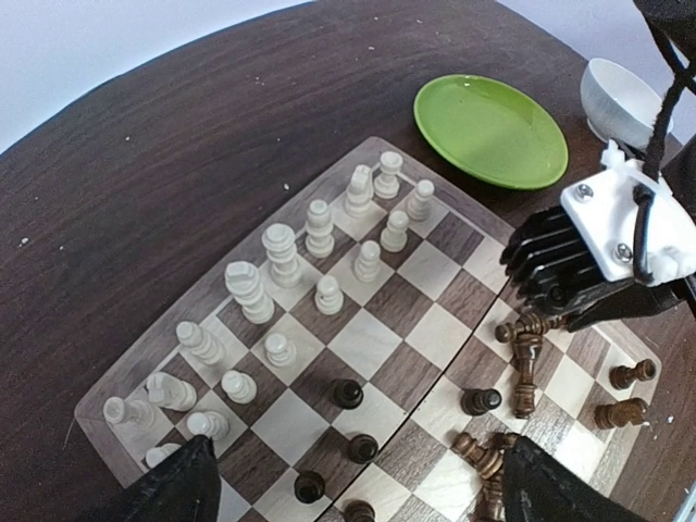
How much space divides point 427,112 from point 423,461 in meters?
0.276

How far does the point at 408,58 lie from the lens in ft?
1.195

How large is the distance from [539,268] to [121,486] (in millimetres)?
255

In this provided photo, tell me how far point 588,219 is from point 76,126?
1.485 ft

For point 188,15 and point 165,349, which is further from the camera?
point 188,15

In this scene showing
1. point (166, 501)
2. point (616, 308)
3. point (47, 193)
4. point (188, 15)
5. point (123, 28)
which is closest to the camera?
point (166, 501)

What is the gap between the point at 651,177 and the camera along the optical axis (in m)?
0.113

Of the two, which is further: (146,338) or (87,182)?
(87,182)

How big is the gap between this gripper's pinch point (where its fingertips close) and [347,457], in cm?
9.0

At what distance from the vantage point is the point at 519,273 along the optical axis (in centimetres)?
11.8

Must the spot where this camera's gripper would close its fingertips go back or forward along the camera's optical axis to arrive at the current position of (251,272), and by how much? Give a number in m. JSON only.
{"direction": "forward", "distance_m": 0.065}

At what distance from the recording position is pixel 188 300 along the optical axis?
0.203m

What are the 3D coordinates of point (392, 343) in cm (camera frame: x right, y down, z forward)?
(1.9, 3.9, 20.0)

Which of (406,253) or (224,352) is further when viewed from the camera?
(406,253)

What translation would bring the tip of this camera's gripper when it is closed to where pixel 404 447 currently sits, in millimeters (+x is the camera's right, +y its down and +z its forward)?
(23, 39, 82)

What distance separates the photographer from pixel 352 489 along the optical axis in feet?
0.539

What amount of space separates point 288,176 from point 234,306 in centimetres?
12.0

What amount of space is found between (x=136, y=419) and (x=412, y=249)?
0.618 feet

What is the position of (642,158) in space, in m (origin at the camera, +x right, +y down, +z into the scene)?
(0.143, -0.057, 0.140)

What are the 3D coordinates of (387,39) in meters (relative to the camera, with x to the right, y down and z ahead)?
(0.035, -0.279, 0.381)

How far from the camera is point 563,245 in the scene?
10.8 cm

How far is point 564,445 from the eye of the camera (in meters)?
0.178

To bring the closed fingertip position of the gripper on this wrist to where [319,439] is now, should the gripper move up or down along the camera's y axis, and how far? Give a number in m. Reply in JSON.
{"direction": "down", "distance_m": 0.033}

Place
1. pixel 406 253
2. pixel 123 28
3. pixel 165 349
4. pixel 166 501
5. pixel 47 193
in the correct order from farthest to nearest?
pixel 123 28
pixel 47 193
pixel 406 253
pixel 165 349
pixel 166 501

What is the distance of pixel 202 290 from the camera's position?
20.6cm

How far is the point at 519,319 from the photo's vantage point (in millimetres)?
205

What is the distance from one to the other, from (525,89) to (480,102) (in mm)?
93
